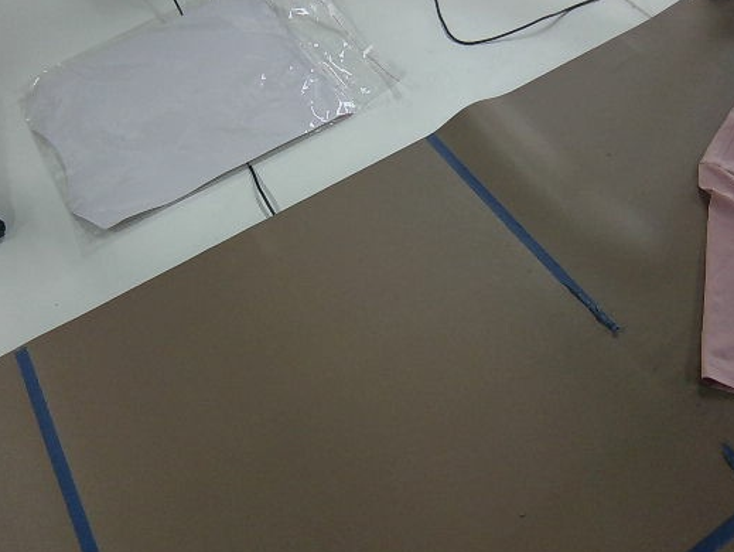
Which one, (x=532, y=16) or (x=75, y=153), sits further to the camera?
(x=532, y=16)

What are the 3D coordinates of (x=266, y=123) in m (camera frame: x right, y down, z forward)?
(-0.120, -0.183, 0.791)

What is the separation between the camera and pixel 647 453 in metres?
0.456

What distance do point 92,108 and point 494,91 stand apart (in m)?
0.498

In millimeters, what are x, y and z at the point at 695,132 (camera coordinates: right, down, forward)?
(305, -133, 603)

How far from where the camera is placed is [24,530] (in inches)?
18.29

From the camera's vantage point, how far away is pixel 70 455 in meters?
0.490

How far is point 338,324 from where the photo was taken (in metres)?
0.529

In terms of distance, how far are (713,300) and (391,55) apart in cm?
50.8

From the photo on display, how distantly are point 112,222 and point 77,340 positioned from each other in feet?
0.721

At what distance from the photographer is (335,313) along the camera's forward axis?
53.5 centimetres

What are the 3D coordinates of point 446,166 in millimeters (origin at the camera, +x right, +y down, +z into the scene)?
(73, -101, 604)

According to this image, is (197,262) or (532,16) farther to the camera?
(532,16)

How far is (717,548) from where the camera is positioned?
0.421 m

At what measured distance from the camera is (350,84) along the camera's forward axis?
0.820m

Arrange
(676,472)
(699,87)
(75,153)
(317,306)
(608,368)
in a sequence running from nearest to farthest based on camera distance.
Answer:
(676,472), (608,368), (317,306), (699,87), (75,153)

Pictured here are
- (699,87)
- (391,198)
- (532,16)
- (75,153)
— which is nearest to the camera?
(391,198)

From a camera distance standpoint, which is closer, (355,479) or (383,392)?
(355,479)

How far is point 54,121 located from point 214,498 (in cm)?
57.0

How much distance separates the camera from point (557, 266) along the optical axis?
1.770ft

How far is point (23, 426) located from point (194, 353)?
13.7 centimetres

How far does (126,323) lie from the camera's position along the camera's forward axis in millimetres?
546

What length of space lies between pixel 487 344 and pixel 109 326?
0.307m
